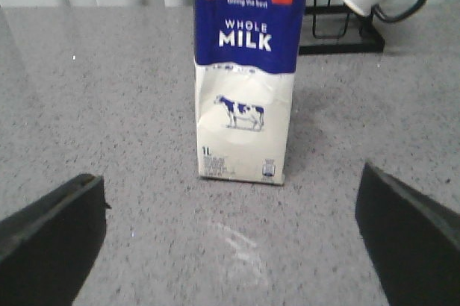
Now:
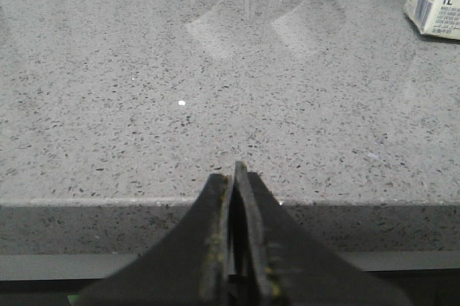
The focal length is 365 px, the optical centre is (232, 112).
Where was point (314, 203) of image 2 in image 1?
out of view
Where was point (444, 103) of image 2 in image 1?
out of view
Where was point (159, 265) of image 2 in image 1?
on the gripper
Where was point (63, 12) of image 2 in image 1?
hidden
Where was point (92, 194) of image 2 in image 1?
out of view
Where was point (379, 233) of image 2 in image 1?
out of view
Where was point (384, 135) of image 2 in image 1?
out of view
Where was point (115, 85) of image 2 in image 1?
out of view
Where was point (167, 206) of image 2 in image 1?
out of view
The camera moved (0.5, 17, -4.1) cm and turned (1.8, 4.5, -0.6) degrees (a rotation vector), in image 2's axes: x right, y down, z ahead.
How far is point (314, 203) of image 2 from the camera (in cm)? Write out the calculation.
Same point in image 1: out of view, so can't triangulate
Depth ≈ 16.6 cm
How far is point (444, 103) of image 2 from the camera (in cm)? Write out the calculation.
Same point in image 1: out of view, so can't triangulate
Depth ≈ 23.7 cm
